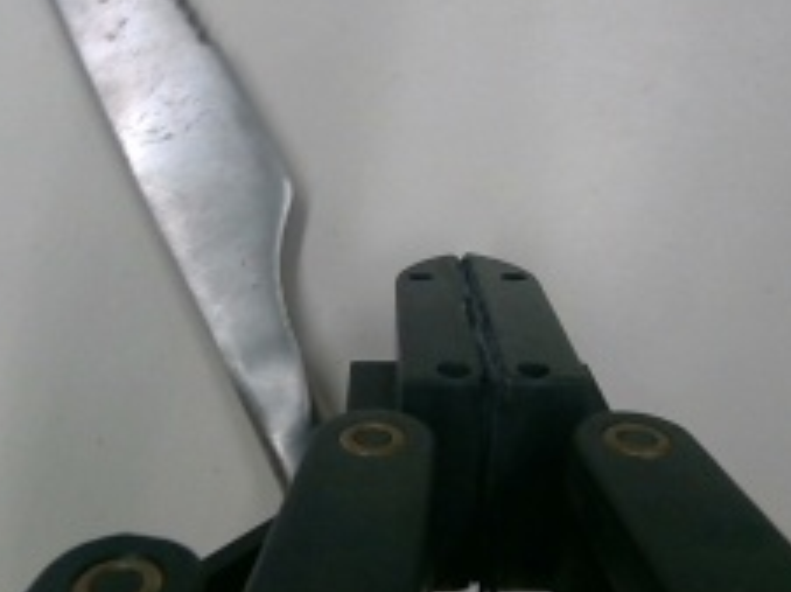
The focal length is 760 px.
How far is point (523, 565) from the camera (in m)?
0.082
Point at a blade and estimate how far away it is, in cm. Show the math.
Location: (187, 124)
Edges: (153, 206), (276, 147)
Size in pixels = sqrt((276 - 153)^2 + (206 - 147)^2) = 136 px
Actual size: about 2.2 cm
Depth = focal length * actual size / size in pixels = 760 * 2.2 / 136 = 12.3 cm
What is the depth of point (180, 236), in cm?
12.2
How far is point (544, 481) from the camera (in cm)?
8.0
